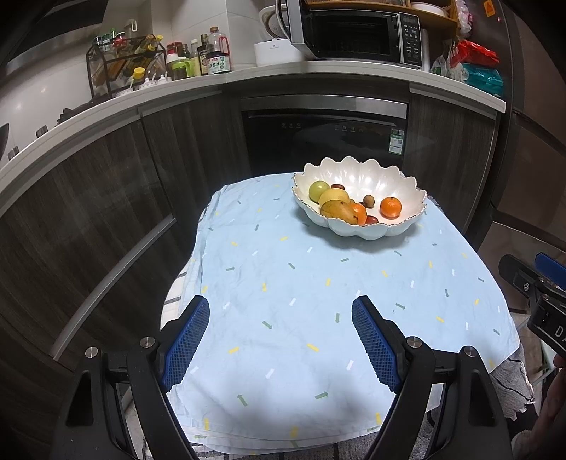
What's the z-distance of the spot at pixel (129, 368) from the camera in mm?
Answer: 53
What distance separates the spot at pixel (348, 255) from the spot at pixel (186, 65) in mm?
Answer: 942
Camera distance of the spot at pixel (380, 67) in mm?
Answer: 414
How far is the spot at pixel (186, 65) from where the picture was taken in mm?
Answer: 624
